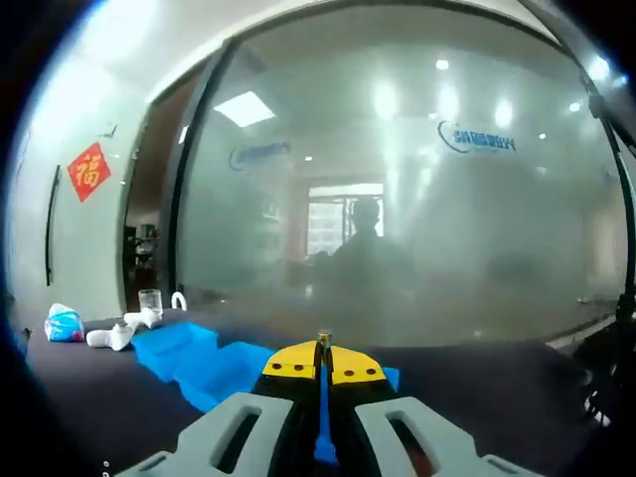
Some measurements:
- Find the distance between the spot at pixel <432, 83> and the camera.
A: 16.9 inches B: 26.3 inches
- A
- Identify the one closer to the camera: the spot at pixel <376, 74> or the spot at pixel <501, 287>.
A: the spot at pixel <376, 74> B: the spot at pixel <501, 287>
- B
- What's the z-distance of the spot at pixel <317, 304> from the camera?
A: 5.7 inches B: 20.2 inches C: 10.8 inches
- B
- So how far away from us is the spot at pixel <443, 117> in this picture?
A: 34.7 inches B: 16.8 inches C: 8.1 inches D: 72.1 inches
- B
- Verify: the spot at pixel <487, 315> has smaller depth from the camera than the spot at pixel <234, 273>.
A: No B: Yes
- B
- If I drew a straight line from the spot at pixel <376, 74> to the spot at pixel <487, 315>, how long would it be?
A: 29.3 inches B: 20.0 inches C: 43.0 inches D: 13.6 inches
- A
